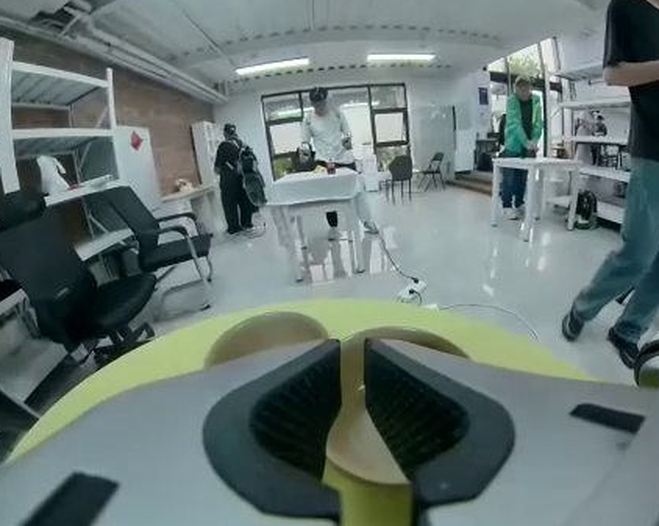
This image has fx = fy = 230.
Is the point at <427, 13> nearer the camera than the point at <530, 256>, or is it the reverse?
The point at <530, 256>
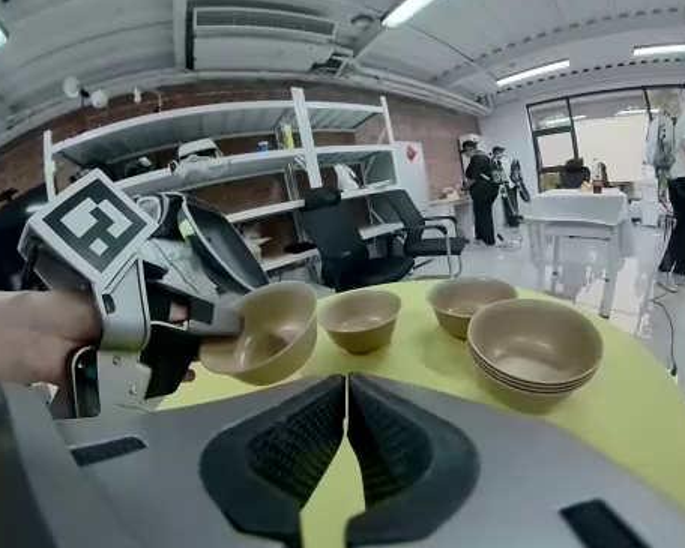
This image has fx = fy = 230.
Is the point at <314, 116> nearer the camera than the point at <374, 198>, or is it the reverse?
The point at <314, 116>
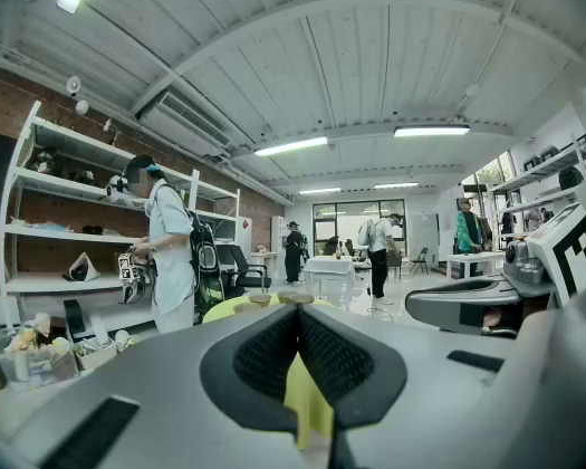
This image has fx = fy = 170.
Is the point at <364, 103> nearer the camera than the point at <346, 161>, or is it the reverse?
The point at <364, 103>
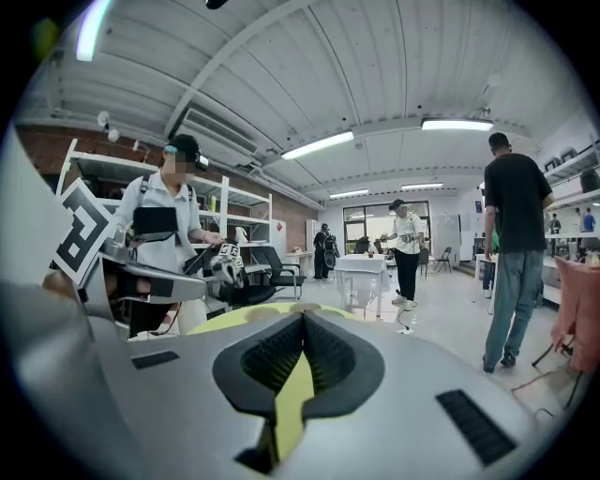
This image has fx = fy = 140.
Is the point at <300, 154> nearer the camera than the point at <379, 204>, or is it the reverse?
The point at <300, 154>
